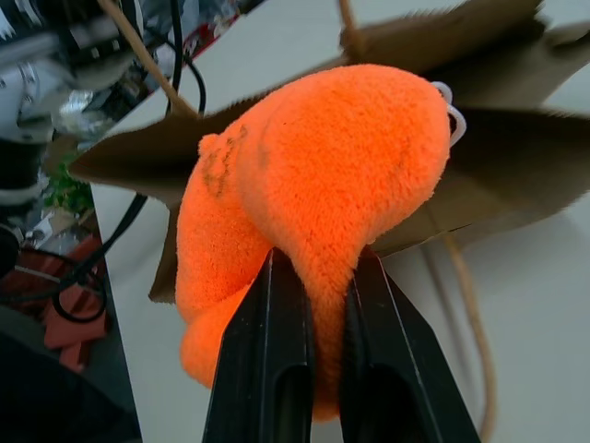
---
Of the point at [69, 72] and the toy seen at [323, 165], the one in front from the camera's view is the toy seen at [323, 165].
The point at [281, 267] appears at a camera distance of seven centimetres.
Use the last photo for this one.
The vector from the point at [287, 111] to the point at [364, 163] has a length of two centimetres.
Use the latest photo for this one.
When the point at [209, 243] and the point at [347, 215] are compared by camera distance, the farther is the point at [209, 243].
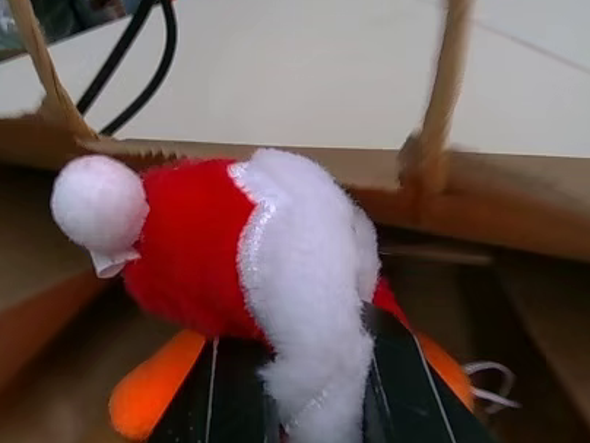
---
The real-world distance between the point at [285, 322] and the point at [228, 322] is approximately one centimetre.
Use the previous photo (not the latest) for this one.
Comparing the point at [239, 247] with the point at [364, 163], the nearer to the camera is the point at [364, 163].
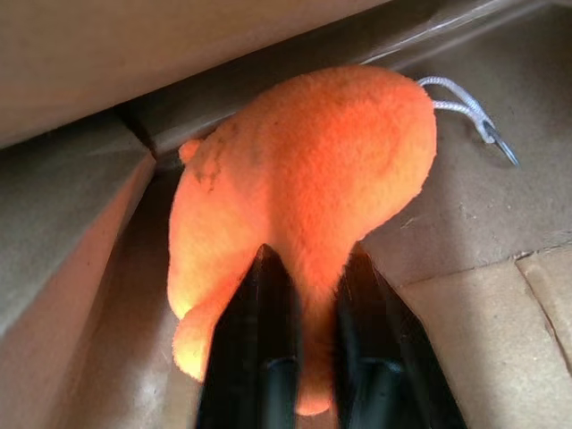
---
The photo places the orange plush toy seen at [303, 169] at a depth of eight centimetres.
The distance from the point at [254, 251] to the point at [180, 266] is four centimetres.
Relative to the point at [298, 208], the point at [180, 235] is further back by four centimetres.
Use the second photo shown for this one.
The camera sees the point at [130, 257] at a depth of nine centimetres.
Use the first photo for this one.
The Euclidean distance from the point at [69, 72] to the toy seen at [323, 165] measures sixteen centimetres.
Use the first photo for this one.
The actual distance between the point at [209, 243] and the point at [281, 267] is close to four centimetres.
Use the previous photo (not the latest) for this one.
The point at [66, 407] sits nineteen centimetres from the camera.
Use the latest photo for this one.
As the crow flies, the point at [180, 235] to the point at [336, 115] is six centimetres.
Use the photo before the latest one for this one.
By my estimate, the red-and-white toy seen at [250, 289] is seven centimetres from the camera.
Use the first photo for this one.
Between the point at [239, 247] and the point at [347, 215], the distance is four centimetres.
